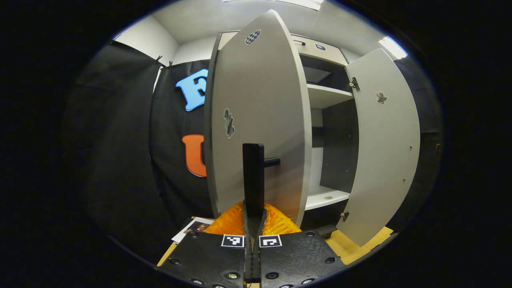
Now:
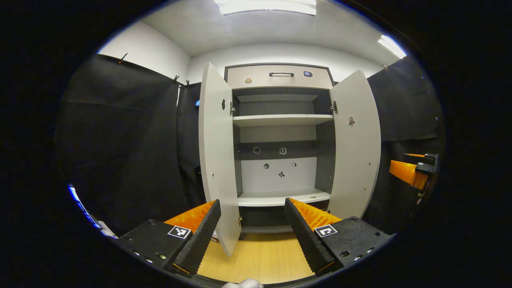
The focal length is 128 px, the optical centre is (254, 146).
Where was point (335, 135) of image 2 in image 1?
[358, 116]
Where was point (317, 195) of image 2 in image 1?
[332, 195]
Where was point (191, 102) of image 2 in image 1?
[170, 83]
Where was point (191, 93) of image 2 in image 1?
[172, 74]
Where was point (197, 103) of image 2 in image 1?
[177, 84]
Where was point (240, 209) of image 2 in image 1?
hidden
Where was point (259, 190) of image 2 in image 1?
hidden
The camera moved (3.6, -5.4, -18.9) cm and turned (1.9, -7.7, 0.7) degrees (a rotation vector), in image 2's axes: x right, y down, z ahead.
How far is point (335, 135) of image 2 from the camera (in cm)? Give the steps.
In image 1: (358, 116)
Lens distortion: too large to triangulate
Estimated depth ~ 45.5 cm
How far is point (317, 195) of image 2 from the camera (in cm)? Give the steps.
In image 1: (332, 195)
Lens distortion: too large to triangulate
Estimated depth ~ 54.1 cm
